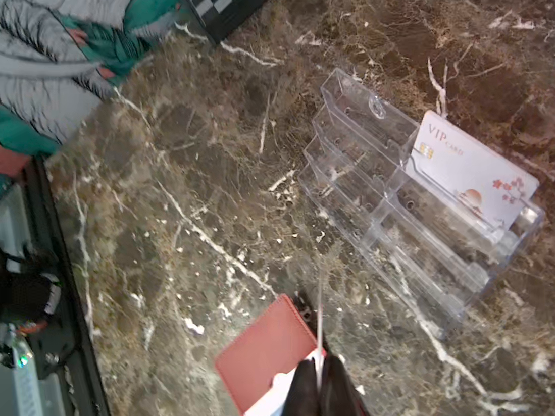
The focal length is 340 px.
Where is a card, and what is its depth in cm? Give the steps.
Position in the image: (475, 175)
Edges: (453, 194), (484, 145)
Size in the image = √((484 − 453)² + (194 − 145)²) = 58 px
Actual size ≈ 4.2 cm
Depth = focal length × actual size ÷ size in the image = 340 × 4.2 ÷ 58 = 24.6 cm
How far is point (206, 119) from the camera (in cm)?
50.9
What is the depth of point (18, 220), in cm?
61.3
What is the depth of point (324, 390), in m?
0.080
